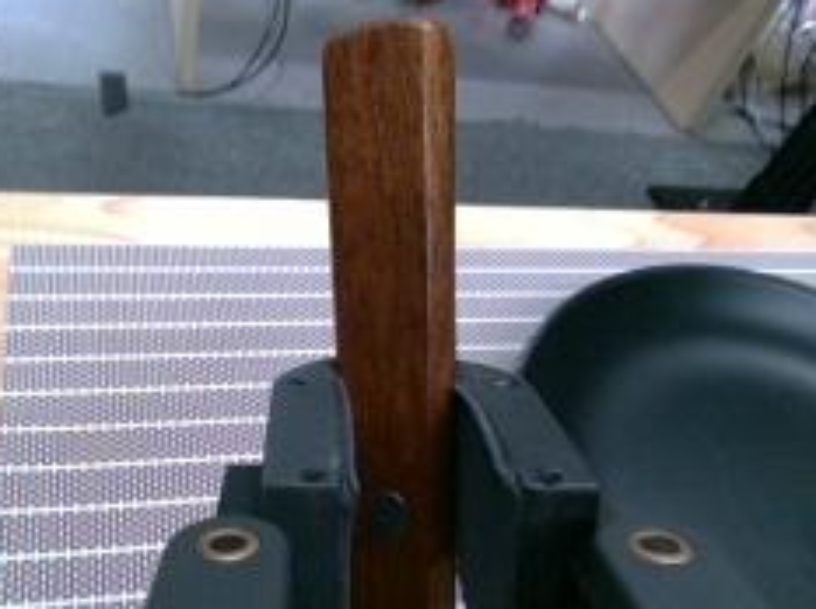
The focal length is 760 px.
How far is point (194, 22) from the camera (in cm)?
147.6
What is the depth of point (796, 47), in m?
1.732
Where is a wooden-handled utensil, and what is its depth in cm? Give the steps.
Position in the image: (397, 421)
Edge pixels: (352, 403), (454, 399)
Size in pixels = sqrt((454 - 352)^2 + (403 - 399)^2) = 102 px
Physical size: about 1.3 cm
Distance = focal length * physical size / size in pixels = 760 * 1.3 / 102 = 9.7 cm
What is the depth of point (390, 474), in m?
0.095
